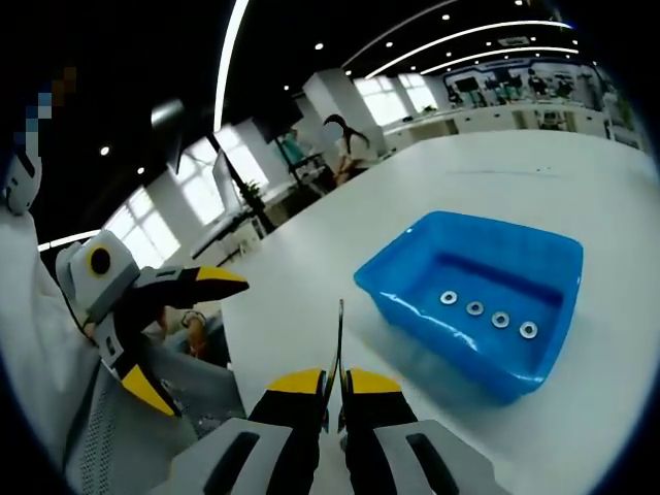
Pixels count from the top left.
Question: Please tell me the depth of the spot at pixel column 224, row 201 as seen from the camera.
Answer: Approximately 85 cm

Question: The spot at pixel column 268, row 165 from the spot at pixel column 184, row 238, distance?
Answer: Approximately 220 cm

Question: What is the true 3D distance from the spot at pixel column 332, row 97 to the spot at pixel column 360, row 250?
Answer: Approximately 406 cm

Question: Find the depth of the spot at pixel column 332, row 97.
Answer: Approximately 307 cm

Question: Next: the spot at pixel column 268, row 165 or the spot at pixel column 360, row 250, which is closer to the camera?
Answer: The spot at pixel column 360, row 250

Question: distance from camera to the spot at pixel column 182, row 222?
Answer: Approximately 335 cm

Question: I want the one farther from the camera, the spot at pixel column 184, row 238 or the spot at pixel column 226, row 105.
Answer: The spot at pixel column 184, row 238

